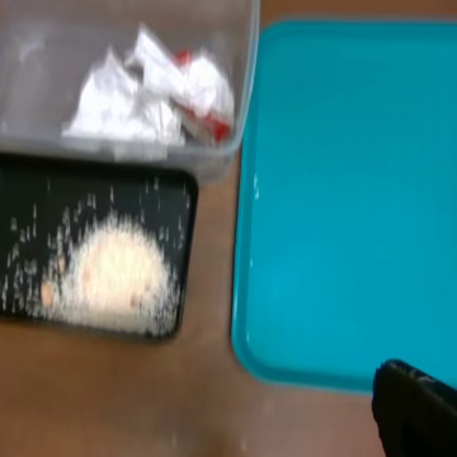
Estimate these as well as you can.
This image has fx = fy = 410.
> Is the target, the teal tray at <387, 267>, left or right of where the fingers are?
right
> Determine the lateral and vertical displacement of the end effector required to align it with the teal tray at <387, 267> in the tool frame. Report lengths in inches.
right: 8.8 inches, then down: 6.2 inches
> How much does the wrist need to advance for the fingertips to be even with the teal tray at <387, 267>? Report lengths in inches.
12.1 inches
